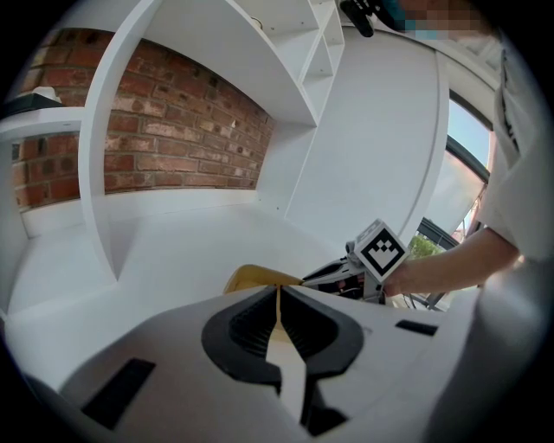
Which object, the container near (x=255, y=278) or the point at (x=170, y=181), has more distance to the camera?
the point at (x=170, y=181)
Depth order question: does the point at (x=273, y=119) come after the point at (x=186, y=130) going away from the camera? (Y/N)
Y
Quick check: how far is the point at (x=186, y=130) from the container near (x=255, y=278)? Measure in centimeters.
55.1 centimetres
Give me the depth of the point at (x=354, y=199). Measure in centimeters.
56.9 centimetres
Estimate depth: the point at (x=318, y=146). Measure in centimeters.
58.8 centimetres
